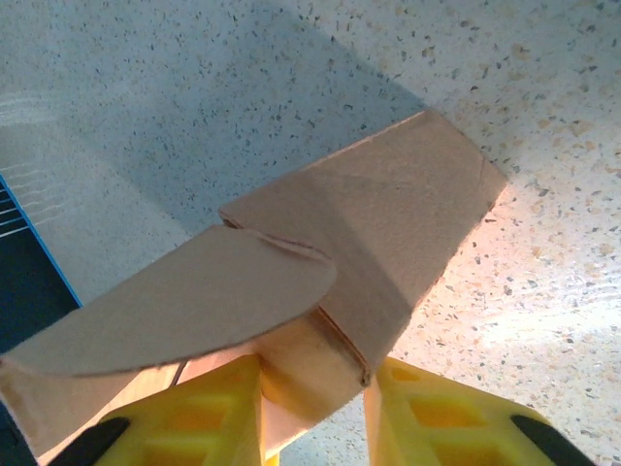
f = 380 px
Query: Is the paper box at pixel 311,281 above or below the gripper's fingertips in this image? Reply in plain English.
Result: The paper box at pixel 311,281 appears above the gripper's fingertips in the image.
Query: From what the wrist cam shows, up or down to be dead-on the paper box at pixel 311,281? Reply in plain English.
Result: To be aimed dead at the paper box at pixel 311,281, I should move in my camera view up.
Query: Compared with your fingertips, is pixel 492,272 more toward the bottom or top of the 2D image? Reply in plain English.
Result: Pixel 492,272 is closer to the top edge than the fingertips.
